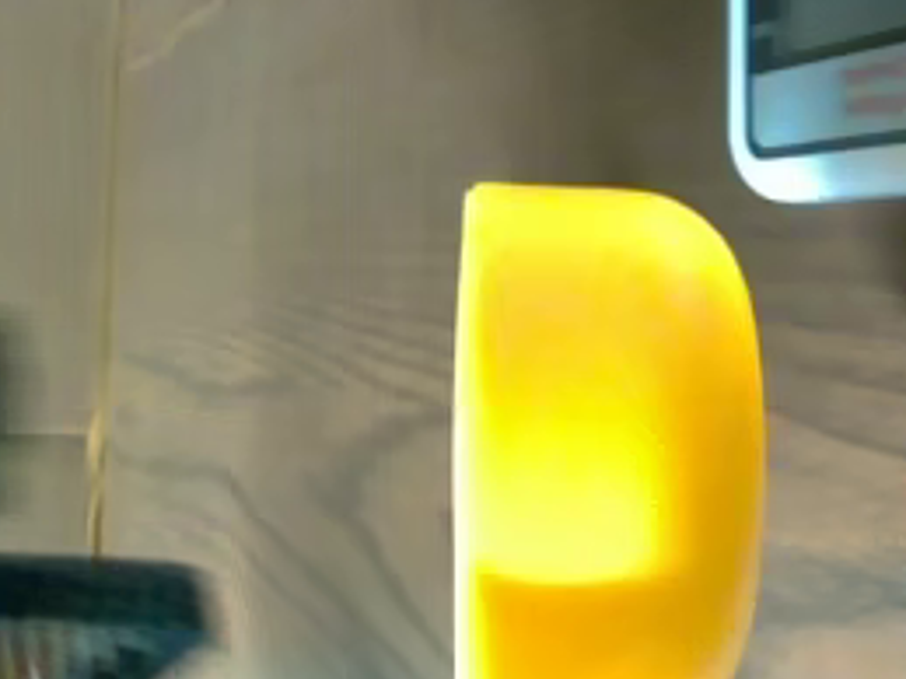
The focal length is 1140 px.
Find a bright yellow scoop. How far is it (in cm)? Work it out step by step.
Pixel: (606, 330)
Endpoints: (456, 512), (760, 512)
Span in the image = 760 − 456 = 304 px
Physical span ≈ 2.8 cm
Depth = focal length × physical span / span in the image = 1140 × 2.8 / 304 = 10.5 cm
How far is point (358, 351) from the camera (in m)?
0.396
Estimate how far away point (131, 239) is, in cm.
77.7
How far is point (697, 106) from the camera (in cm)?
23.2
